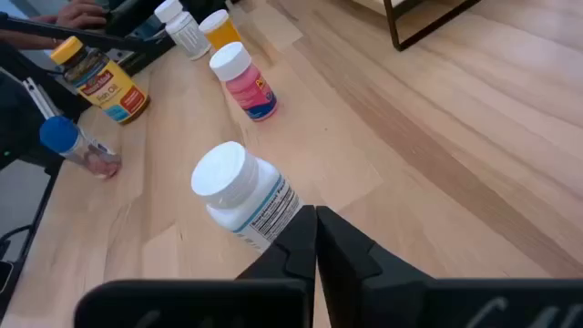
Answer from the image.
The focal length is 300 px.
> Suppose the blue-lidded bottle at (66,139) stays put and the white-capped bottle at (248,194) is blown away from it. Would the white-capped bottle at (248,194) drift to the right in the photo? Format: JSON
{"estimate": "yes"}
> Is pulling the blue-lidded bottle at (66,139) to the left in the photo a way to move it away from the white-capped bottle at (248,194)? Format: JSON
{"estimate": "yes"}
